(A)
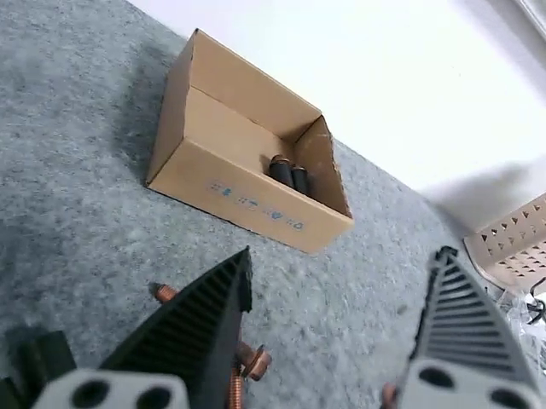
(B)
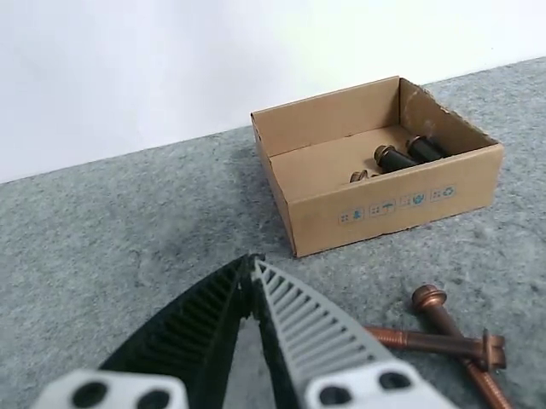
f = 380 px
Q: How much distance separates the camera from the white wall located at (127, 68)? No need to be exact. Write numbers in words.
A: Four hundred three millimetres.
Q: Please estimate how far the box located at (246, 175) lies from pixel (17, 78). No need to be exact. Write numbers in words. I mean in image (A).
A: One hundred fifty-six millimetres.
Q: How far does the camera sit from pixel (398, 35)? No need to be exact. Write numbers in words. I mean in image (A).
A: Four hundred twenty millimetres.
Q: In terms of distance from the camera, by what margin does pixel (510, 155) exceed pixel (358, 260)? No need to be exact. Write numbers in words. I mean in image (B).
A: Sixty-one millimetres.
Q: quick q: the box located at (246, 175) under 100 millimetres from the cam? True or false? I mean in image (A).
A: False.
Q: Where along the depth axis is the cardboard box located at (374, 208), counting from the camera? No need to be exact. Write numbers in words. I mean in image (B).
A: Two hundred sixty millimetres.
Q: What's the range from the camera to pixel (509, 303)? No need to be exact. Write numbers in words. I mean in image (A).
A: Five hundred twelve millimetres.
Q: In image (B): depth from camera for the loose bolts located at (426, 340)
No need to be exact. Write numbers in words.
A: Two hundred millimetres.
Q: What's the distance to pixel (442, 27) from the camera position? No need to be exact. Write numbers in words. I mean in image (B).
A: Four hundred twenty-three millimetres.
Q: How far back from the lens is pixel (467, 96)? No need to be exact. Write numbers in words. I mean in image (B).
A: Four hundred sixteen millimetres.
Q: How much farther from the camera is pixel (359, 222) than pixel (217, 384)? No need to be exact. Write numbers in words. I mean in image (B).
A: One hundred seventy-six millimetres.
